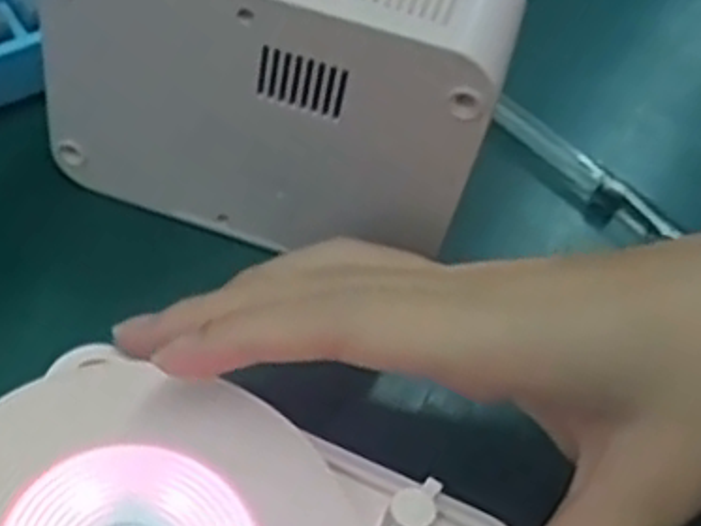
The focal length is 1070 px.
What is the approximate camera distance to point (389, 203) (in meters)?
0.312

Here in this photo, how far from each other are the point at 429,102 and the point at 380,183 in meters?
0.034

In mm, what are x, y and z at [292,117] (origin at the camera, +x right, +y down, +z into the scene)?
(-16, -40, 297)

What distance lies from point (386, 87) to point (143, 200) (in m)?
0.101

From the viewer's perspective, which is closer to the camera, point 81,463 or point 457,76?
point 81,463

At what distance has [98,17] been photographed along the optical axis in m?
0.291

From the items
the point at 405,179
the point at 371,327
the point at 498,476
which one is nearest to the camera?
the point at 371,327

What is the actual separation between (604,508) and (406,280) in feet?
0.212

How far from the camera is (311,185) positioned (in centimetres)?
31.8

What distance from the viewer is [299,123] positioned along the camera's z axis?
0.298 m

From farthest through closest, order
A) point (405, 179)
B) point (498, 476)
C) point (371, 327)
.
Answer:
point (405, 179)
point (498, 476)
point (371, 327)

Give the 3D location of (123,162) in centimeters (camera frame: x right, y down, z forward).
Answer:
(-7.2, -3.2, 33.2)

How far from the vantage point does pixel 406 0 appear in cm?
27.5

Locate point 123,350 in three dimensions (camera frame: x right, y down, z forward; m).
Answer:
(-0.057, 0.022, 0.264)

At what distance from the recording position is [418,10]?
0.899 ft

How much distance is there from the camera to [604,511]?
23.9cm

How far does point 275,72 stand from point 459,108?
1.94 inches

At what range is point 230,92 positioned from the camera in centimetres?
29.8

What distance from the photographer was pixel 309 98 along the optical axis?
0.957 feet

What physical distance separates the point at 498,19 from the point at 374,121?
1.57 inches

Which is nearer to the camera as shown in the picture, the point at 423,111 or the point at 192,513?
the point at 192,513

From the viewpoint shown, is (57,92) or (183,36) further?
(57,92)

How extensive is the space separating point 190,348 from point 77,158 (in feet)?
0.400
